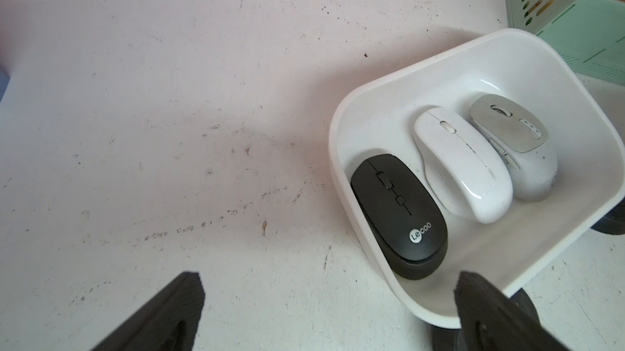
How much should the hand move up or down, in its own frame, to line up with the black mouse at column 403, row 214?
down by 59 mm

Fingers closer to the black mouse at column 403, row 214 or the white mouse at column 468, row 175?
black mouse

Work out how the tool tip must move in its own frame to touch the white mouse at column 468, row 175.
right by 120 mm, down by 46 mm, forward by 131 mm

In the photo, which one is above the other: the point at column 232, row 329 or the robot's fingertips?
the robot's fingertips

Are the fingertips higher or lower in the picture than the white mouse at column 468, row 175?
lower

